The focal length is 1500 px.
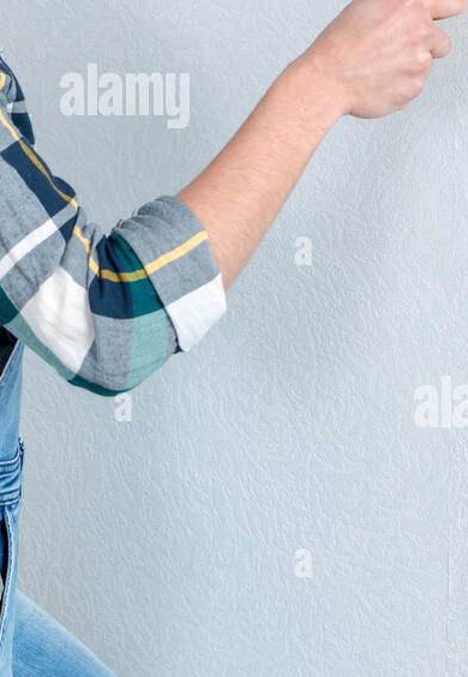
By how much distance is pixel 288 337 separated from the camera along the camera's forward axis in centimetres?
116

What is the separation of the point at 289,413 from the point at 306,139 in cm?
35

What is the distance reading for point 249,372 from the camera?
46.6 inches

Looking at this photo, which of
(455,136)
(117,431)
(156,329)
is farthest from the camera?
(117,431)

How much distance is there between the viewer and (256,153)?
0.85 m

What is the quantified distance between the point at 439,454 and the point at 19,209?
0.46m

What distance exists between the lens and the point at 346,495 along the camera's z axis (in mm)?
1162

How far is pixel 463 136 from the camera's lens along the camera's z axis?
3.42 feet

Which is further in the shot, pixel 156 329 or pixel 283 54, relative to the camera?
pixel 283 54

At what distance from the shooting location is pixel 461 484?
111cm

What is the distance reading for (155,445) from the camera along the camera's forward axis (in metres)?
1.25

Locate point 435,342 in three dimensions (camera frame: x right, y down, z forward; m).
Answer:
(0.14, 0.00, 1.10)

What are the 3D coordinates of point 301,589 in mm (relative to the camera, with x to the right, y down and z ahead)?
(51, 193, 1203)

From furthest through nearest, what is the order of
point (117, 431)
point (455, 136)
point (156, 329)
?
point (117, 431), point (455, 136), point (156, 329)

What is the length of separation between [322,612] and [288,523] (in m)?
0.07

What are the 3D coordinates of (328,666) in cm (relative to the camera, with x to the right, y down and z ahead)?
(7, 25, 121)

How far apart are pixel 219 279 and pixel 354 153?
30 centimetres

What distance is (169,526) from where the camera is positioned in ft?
4.13

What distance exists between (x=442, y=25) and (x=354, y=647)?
480 mm

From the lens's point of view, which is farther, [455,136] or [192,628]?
[192,628]

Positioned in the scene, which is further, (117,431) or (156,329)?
(117,431)

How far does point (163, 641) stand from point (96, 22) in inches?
20.4

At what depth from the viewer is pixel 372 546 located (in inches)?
45.6
